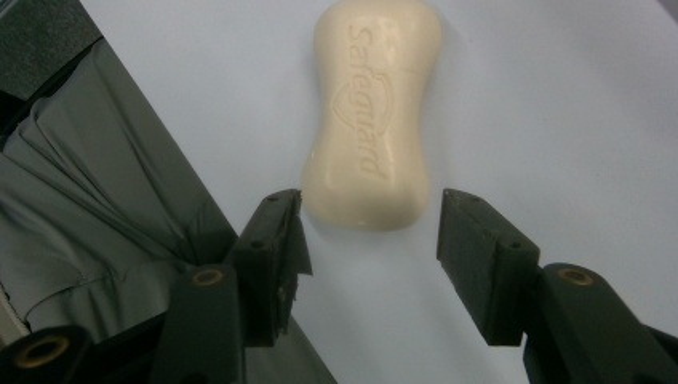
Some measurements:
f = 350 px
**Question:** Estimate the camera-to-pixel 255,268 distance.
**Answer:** 2.8 inches

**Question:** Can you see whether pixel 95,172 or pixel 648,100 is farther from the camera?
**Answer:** Pixel 95,172

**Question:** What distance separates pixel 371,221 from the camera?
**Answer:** 5.2 inches

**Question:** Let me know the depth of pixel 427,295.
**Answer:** 6.2 inches

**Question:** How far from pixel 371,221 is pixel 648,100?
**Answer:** 5.0 inches

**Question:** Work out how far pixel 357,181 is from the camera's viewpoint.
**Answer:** 5.0 inches

